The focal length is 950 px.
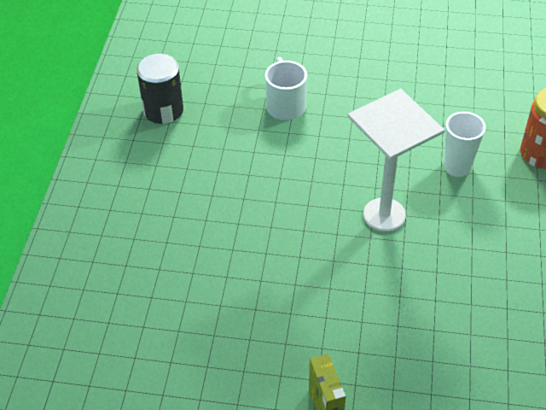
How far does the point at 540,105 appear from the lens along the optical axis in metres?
1.569

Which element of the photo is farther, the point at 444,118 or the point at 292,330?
the point at 444,118

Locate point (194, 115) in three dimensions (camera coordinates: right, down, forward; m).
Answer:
(-0.145, -0.163, 1.745)

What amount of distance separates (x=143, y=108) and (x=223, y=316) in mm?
461

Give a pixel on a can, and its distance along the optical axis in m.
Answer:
(160, 88), 1.660 m

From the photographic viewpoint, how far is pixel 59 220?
62.55 inches

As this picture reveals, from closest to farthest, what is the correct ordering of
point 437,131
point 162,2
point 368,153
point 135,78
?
point 437,131, point 368,153, point 135,78, point 162,2

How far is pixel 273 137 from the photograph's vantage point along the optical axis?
170.6 cm

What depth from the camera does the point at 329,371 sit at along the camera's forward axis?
1.298 metres

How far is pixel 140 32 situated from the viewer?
190.0 cm

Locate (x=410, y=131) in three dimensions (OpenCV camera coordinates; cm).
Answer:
(20.3, -10.7, 140.2)

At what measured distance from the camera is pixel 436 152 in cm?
167.9

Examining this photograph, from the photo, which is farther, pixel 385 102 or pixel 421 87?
pixel 421 87

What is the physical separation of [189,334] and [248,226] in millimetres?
225

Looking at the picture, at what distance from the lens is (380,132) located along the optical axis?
4.599 feet

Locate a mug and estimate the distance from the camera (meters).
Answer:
[286,98], 1.694 meters

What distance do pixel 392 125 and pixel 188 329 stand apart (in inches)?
17.08

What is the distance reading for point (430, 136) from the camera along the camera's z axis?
139.6 cm

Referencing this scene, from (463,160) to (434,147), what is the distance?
0.096 metres
